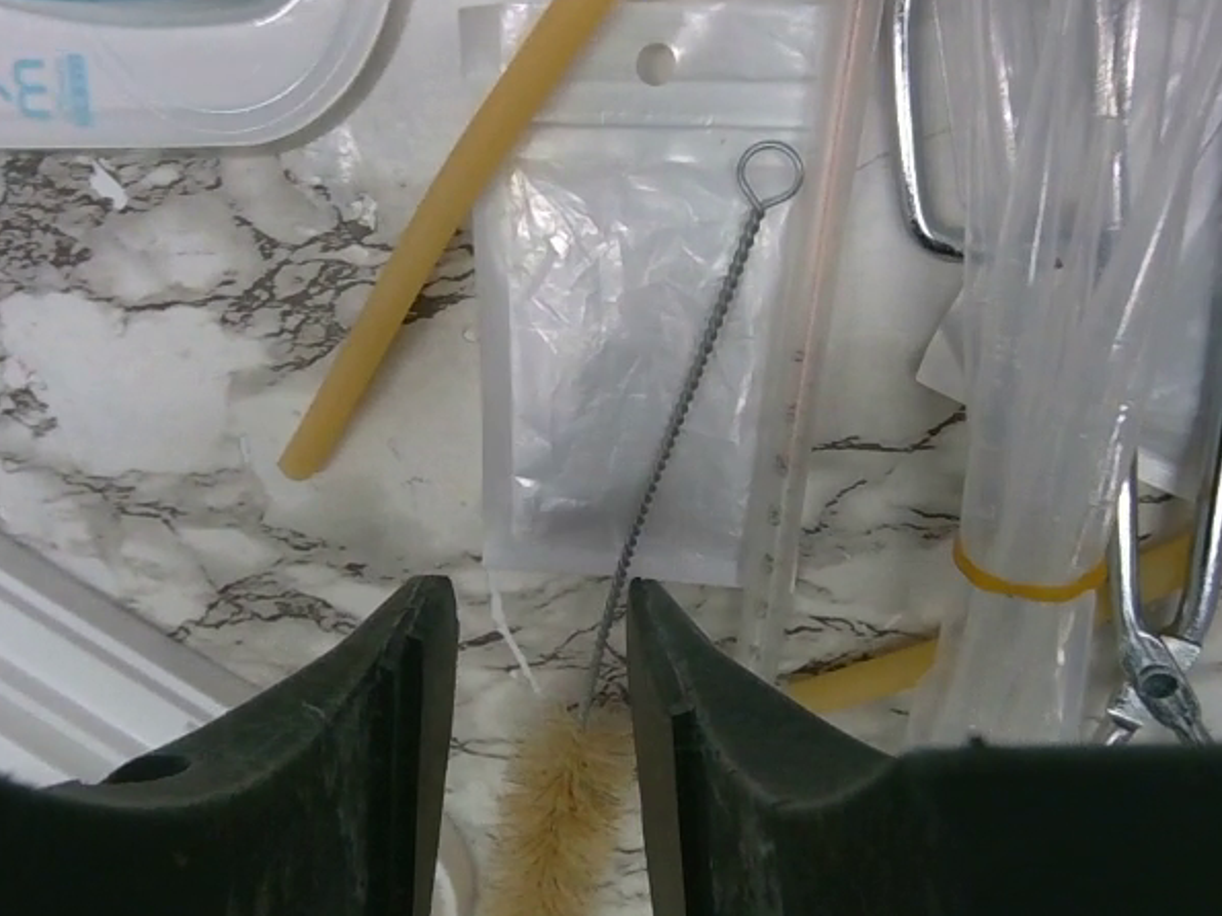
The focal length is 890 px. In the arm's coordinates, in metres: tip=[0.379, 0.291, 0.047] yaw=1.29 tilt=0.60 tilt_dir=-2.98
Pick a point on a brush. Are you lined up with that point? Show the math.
Brush: at (676, 430)
Where the gripper would land if lowered straight down: (582, 535)
Error right in the image ≈ 0.018 m
Error up in the image ≈ 0.023 m
Image right, in the arm's axes = (cos(yaw), sin(yaw)) = (cos(1.29), sin(1.29)) = (0.277, 0.961)
Image up, in the arm's axes = (-sin(yaw), cos(yaw)) = (-0.961, 0.277)
Move = error right · image right + error up · image up = 0.018 · (0.277, 0.961) + 0.023 · (-0.961, 0.277) = (-0.017, 0.024) m
Target = tip + move = (0.379, 0.291) + (-0.017, 0.024) = (0.362, 0.315) m
Length of the move = √((-0.017)² + 0.024²) = 0.029 m
Lined up (within 0.02 m)? 0.029 ≥ 0.02, so no
